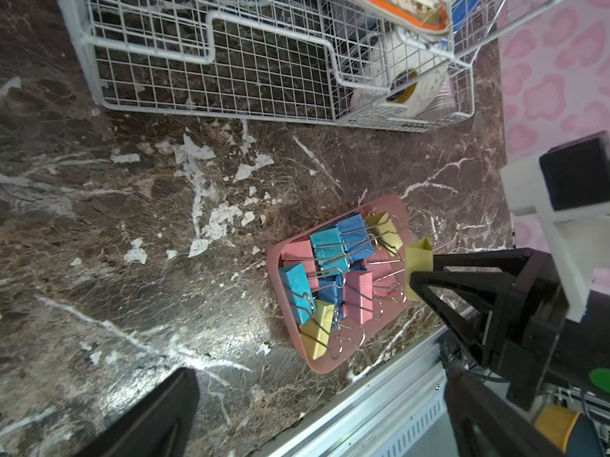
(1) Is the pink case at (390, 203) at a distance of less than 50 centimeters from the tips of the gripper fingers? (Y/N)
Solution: Y.
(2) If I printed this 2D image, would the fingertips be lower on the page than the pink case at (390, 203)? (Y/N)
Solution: Y.
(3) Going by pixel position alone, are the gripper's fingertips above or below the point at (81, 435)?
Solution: Above.
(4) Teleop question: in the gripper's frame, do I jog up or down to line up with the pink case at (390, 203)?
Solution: Down.
